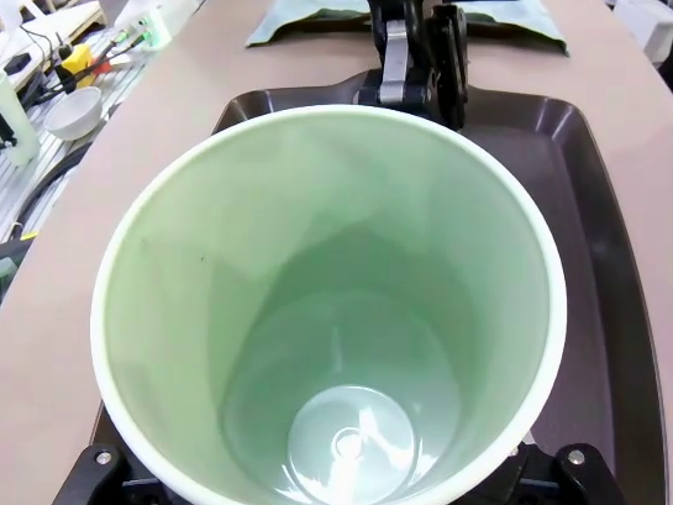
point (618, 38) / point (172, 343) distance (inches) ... 22.2
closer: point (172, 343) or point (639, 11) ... point (172, 343)
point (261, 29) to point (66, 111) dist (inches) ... 16.2
